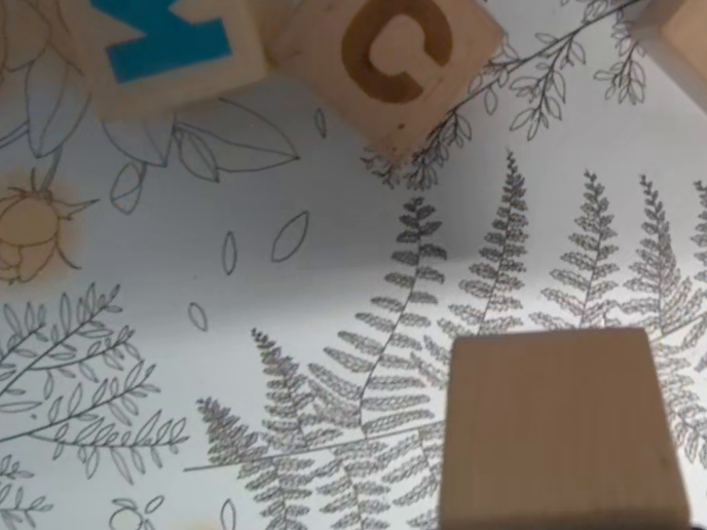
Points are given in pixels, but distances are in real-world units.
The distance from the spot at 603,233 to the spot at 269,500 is 3.9 inches.
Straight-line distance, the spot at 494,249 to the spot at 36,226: 3.9 inches.
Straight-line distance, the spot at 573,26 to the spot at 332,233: 2.7 inches.
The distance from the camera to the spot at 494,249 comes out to 6.1 inches.
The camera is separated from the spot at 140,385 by 7.1 inches.
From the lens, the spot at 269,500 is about 7.2 inches away.
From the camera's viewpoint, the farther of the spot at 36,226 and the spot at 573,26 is the spot at 36,226.
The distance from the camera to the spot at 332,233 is 6.4 inches.
